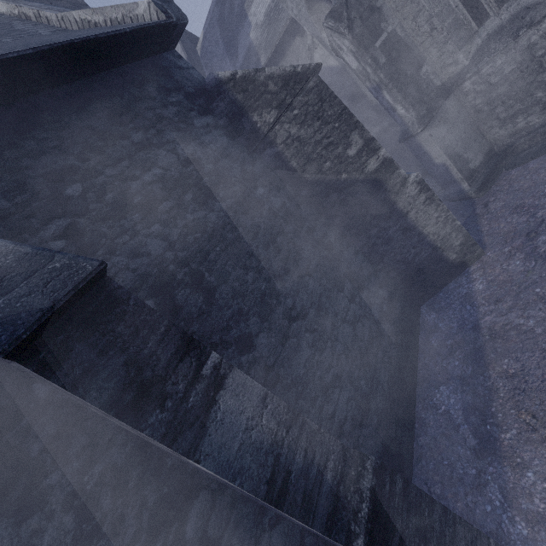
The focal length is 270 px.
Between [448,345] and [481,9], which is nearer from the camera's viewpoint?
[448,345]

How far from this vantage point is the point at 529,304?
14.0 ft

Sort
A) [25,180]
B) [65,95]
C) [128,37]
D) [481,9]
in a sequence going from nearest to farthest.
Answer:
[25,180] < [65,95] < [128,37] < [481,9]

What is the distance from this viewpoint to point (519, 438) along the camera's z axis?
3379mm

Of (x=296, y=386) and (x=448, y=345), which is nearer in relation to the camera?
(x=296, y=386)

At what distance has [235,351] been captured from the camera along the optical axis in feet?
10.7

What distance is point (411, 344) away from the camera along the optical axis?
5301 mm

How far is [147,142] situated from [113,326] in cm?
298

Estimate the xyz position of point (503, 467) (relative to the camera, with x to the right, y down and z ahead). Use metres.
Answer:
(2.80, 2.37, 3.32)

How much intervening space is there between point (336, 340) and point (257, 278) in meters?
1.60

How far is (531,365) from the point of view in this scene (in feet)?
12.3

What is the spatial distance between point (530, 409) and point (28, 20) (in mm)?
9927

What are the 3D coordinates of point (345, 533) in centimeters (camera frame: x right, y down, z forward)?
(52, 186, 195)

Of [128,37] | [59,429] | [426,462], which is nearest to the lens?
[59,429]

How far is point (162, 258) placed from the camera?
319 cm

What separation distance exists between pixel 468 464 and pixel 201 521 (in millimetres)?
3434

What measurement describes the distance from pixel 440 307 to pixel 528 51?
5.30 meters

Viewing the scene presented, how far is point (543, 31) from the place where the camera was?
200 inches

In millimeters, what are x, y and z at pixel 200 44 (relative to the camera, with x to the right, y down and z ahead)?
(-4074, -12898, 15430)

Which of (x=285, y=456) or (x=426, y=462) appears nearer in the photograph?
(x=285, y=456)

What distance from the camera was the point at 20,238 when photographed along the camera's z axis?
252 cm

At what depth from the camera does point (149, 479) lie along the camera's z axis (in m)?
2.37

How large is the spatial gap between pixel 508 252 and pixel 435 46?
480 cm
